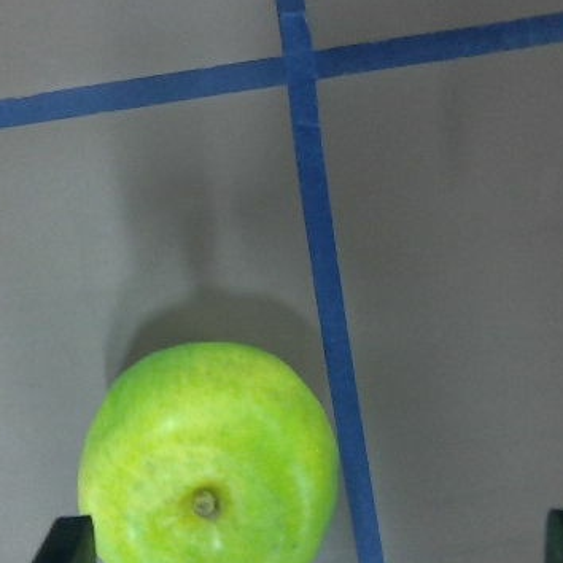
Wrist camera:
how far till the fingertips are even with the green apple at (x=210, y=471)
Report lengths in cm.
5.0cm.
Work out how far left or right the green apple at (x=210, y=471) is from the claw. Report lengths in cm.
Left by 2.7cm.
